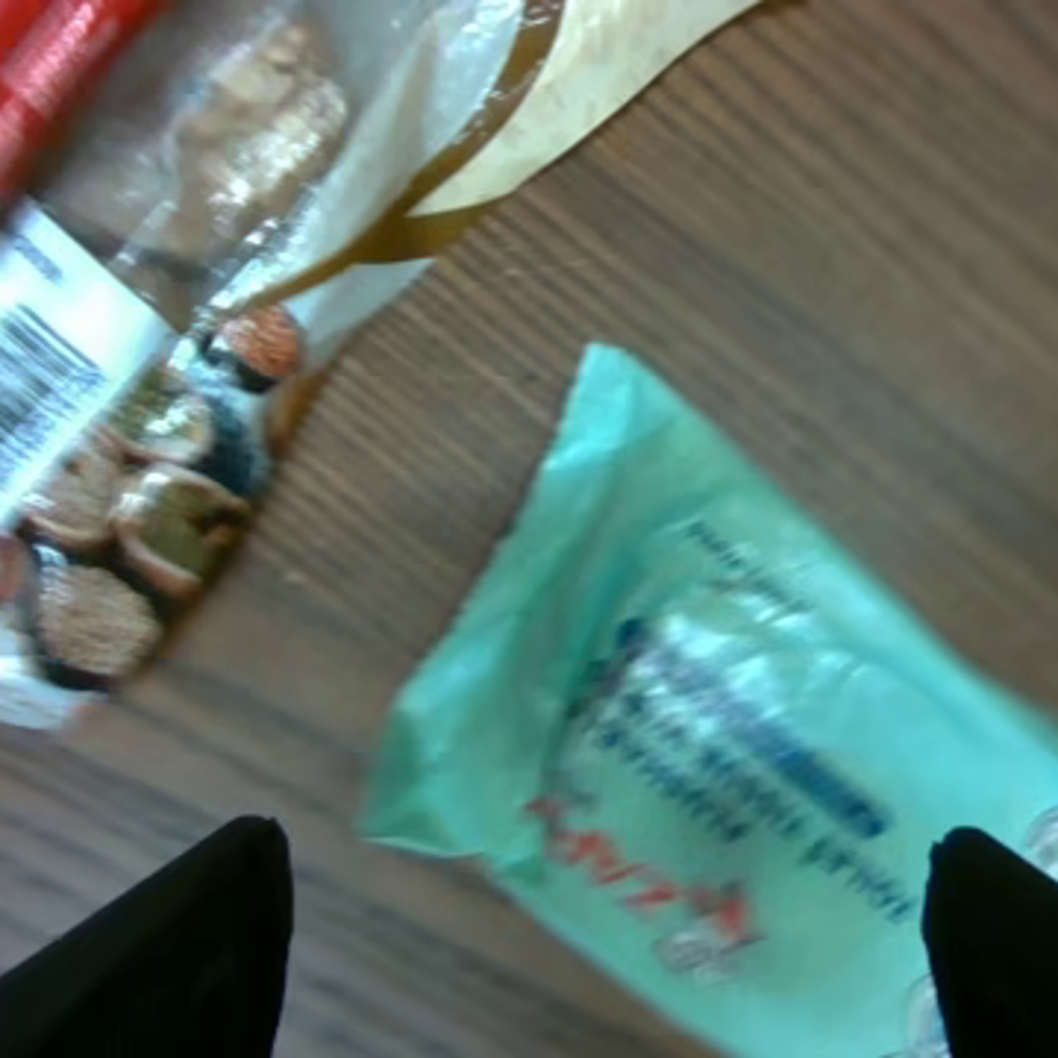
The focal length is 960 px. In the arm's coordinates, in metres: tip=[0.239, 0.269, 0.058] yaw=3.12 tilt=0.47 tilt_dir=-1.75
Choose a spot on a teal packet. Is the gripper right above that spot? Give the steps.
Teal packet: at (695, 733)
Going straight down, the gripper lands at: (589, 758)
Gap right in the picture: about 0.017 m
Gap up in the picture: about 0.004 m
Picture right, in the arm's axes = (cos(yaw), sin(yaw)) = (cos(3.12), sin(3.12)) = (-1.000, 0.022)
Picture up, in the arm's axes = (-sin(yaw), cos(yaw)) = (-0.022, -1.000)
Move = gap right * picture right + gap up * picture up = 0.017 * (-1.000, 0.022) + 0.004 * (-0.022, -1.000) = (-0.017, -0.004) m
New position = tip + move = (0.239, 0.269) + (-0.017, -0.004) = (0.222, 0.265) m
Length of the move = sqrt((-0.017)^2 + (-0.004)^2) = 0.017 m
Lined up (within 0.02 m)? 0.017 < 0.02, so yes
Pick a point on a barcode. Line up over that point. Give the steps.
Barcode: at (16, 392)
Going straight down, the gripper lands at: (589, 758)
Gap right in the picture: about -0.080 m
Gap up in the picture: about 0.053 m
Picture right, in the arm's axes = (cos(yaw), sin(yaw)) = (cos(3.12), sin(3.12)) = (-1.000, 0.022)
Picture up, in the arm's axes = (-sin(yaw), cos(yaw)) = (-0.022, -1.000)
Move = gap right * picture right + gap up * picture up = -0.080 * (-1.000, 0.022) + 0.053 * (-0.022, -1.000) = (0.079, -0.055) m
New position = tip + move = (0.239, 0.269) + (0.079, -0.055) = (0.318, 0.214) m
Length of the move = sqrt(0.079^2 + (-0.055)^2) = 0.096 m
Lined up to begin with (within 0.02 m)? 0.096 >= 0.02, so no
